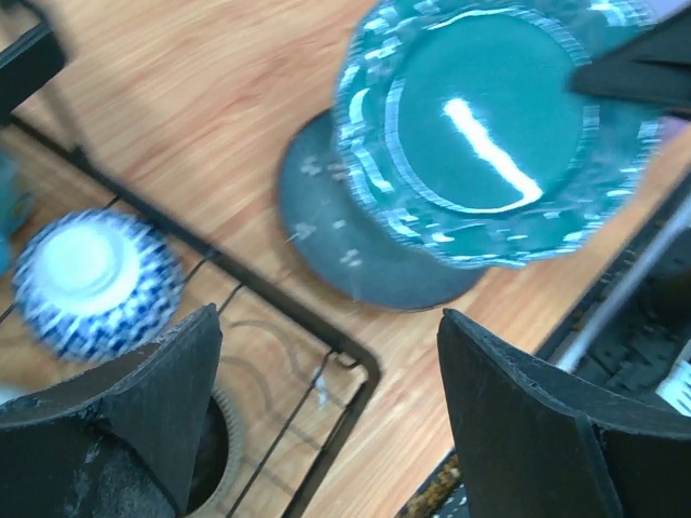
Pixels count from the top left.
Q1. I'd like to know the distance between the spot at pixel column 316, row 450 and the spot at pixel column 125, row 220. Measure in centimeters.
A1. 22.1 centimeters

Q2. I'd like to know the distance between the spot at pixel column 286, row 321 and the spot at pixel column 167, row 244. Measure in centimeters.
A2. 11.1 centimeters

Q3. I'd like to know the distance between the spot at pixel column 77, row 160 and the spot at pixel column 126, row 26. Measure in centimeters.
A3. 19.1 centimeters

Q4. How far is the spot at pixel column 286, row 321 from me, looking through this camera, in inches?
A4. 14.9 inches

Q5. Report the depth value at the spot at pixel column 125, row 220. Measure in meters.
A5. 0.328 meters

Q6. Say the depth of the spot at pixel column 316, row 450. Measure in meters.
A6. 0.354 meters

